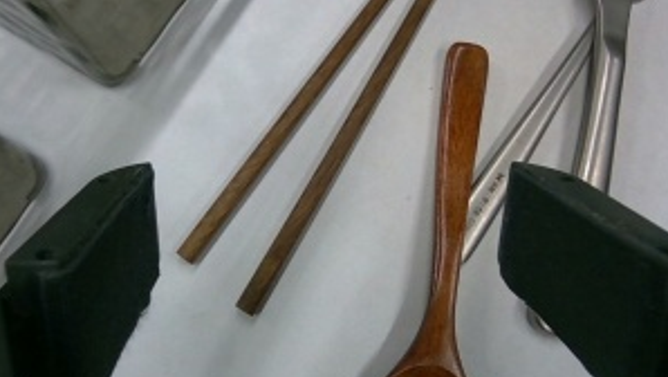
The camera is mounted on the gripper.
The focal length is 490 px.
1. Is the spot at column 344, row 238 more than 90 mm from where the picture was taken?
Yes.
2. How far does the spot at column 583, row 126 sit from the spot at column 263, row 263? Give it in mm. Use a full sentence.
The real-world distance between the spot at column 263, row 263 and the spot at column 583, row 126 is approximately 130 mm.
3. camera to the spot at column 81, row 360 distance pls
Give it in mm. Use a full sentence.
The distance from the camera to the spot at column 81, row 360 is 67 mm.
4. distance from the spot at column 81, row 360 to the spot at column 344, row 238? Give it in mm. Use a full sentence.
The distance separating the spot at column 81, row 360 and the spot at column 344, row 238 is roughly 118 mm.
